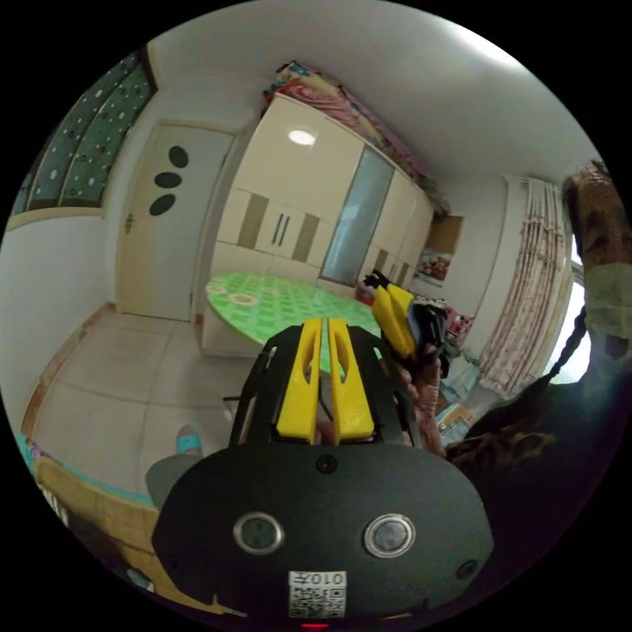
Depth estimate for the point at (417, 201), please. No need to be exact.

The point at (417, 201) sits about 2.12 meters away.

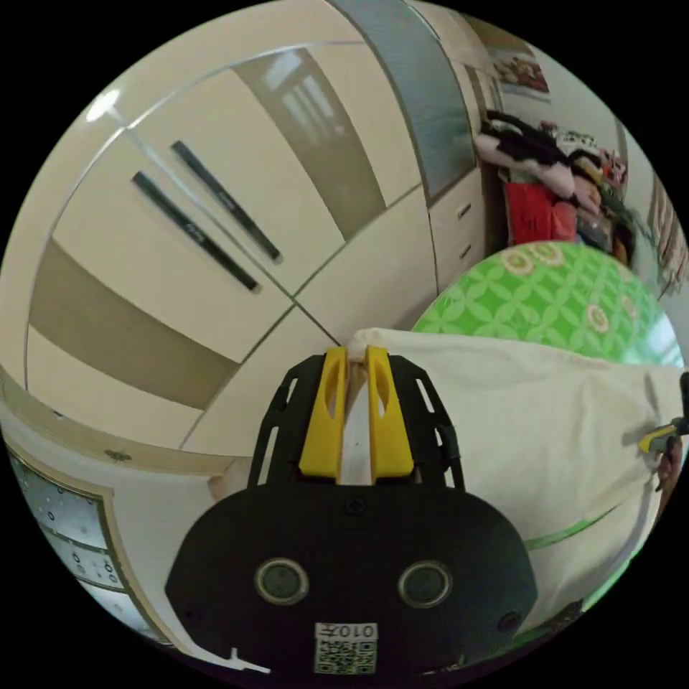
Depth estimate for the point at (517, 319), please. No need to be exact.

The point at (517, 319) sits about 0.36 meters away.

